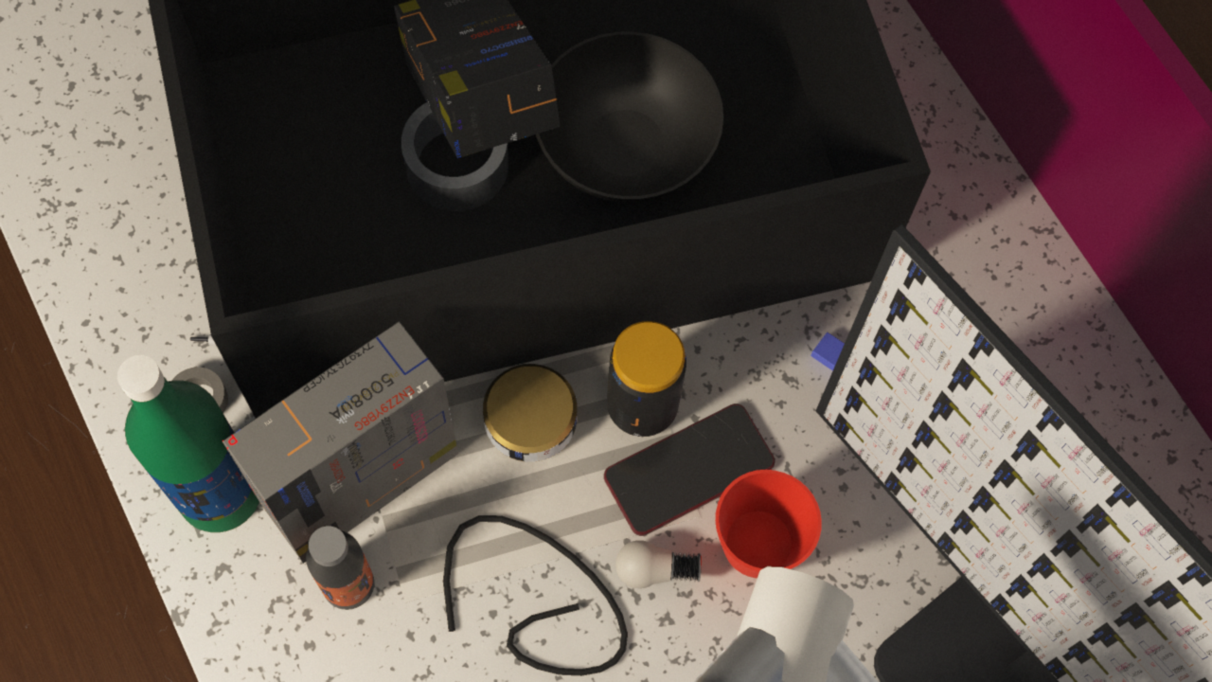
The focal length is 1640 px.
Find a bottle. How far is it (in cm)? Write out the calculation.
Position in the image: (339, 568)
Edge pixels: (314, 579), (363, 555)
Size in the image = sqrt((363 - 314)^2 + (579 - 555)^2) = 55 px
True size: about 4.4 cm
Depth = focal length * true size / size in the image = 1640 * 4.4 / 55 = 131.2 cm
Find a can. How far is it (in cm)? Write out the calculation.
Position in the image: (529, 412)
Edge pixels: (530, 364), (530, 461)
Size in the image = 461 - 364 = 97 px
True size: about 8.9 cm
Depth = focal length * true size / size in the image = 1640 * 8.9 / 97 = 150.5 cm
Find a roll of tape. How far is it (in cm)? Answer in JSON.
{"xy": [445, 187], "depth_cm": 153.5}
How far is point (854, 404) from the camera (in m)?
1.308
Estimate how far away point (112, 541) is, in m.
2.072
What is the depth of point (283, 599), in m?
1.440
